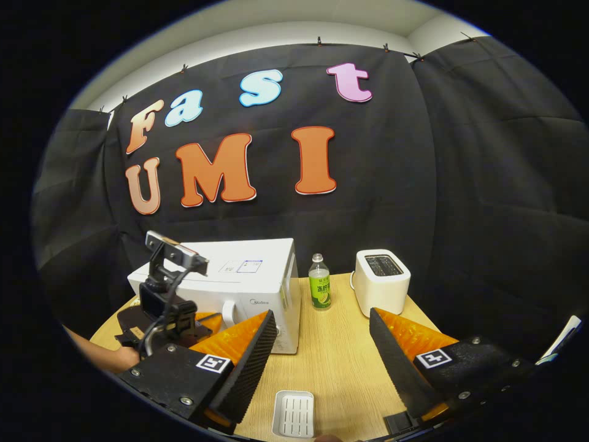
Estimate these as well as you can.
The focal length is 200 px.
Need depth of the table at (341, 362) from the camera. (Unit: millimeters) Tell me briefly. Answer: Estimated at 326 mm.
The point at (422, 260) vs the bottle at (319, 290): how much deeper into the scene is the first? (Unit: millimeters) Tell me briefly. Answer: Estimated 239 mm.
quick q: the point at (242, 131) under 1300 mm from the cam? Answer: Yes
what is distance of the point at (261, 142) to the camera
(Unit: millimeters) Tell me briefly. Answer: I'd say 684 mm.
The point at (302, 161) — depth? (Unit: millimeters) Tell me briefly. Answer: It's 697 mm away.
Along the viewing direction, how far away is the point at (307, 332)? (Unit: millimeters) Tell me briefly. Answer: That's 456 mm.
